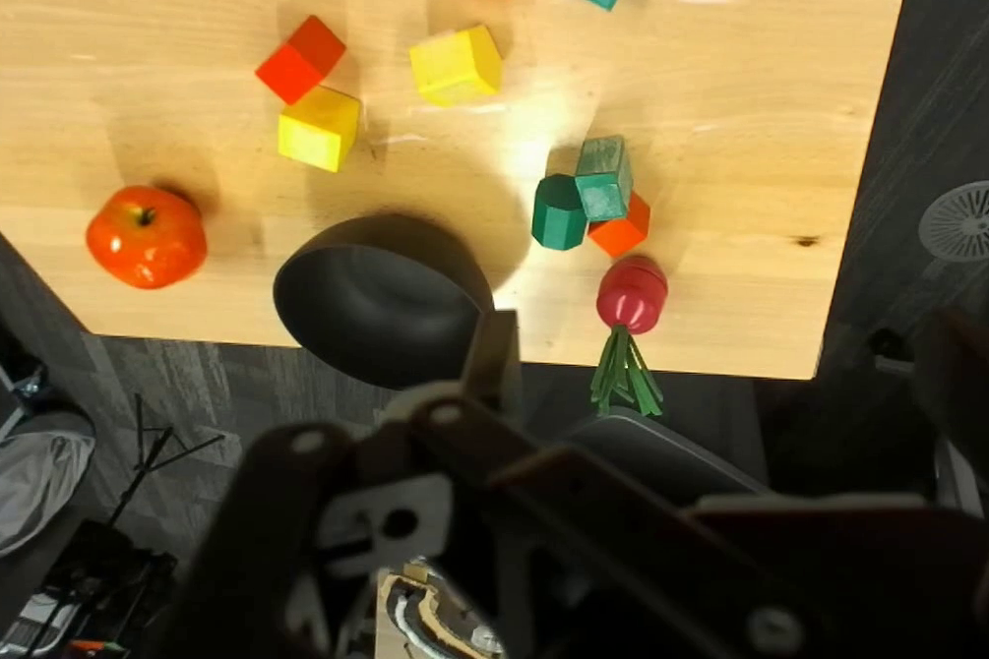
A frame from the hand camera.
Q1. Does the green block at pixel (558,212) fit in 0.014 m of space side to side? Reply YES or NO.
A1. NO

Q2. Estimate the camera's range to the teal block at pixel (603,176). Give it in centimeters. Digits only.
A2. 45

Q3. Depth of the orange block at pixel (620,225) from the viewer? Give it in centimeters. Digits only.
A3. 49

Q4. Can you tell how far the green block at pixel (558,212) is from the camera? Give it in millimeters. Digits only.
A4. 481

